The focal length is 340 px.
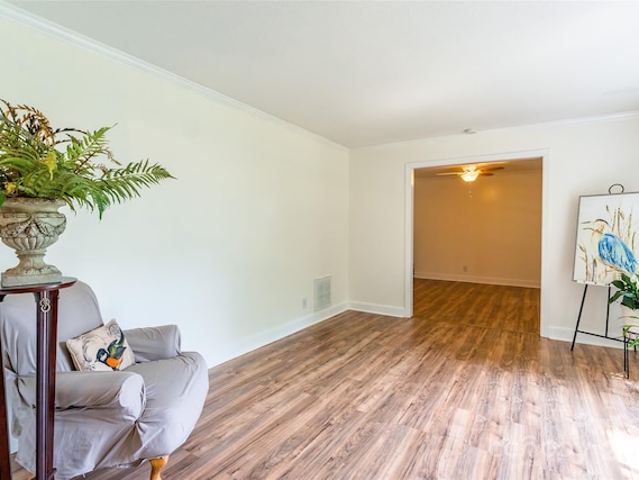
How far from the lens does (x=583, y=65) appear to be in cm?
247

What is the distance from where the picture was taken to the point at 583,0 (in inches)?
69.4

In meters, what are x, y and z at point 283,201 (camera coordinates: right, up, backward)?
(-0.41, 0.45, -3.97)

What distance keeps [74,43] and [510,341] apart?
472 centimetres

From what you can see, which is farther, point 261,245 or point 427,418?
point 261,245

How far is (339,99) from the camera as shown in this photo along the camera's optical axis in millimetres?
3193

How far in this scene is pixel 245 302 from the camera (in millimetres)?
3511

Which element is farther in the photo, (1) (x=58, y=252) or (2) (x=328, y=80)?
(2) (x=328, y=80)

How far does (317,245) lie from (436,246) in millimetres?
4529

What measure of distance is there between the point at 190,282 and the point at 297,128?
2.21 meters

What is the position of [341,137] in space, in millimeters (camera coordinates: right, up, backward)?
(307, 1377, -4560)

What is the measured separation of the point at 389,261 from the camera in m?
4.94

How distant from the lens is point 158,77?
2693mm

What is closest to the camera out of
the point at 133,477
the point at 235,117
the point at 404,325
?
the point at 133,477

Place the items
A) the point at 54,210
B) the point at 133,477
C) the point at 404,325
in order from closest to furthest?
1. the point at 54,210
2. the point at 133,477
3. the point at 404,325

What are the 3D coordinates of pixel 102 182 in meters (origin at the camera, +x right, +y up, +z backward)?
(-0.95, 0.25, -1.51)

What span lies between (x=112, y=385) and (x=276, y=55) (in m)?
2.21

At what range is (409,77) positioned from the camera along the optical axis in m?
2.70

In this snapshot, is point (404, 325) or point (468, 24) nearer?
point (468, 24)

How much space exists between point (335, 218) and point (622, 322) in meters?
3.50

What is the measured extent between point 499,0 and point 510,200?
20.2 feet

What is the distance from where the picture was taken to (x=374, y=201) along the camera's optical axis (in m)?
5.06

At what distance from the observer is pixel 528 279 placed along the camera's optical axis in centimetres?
700
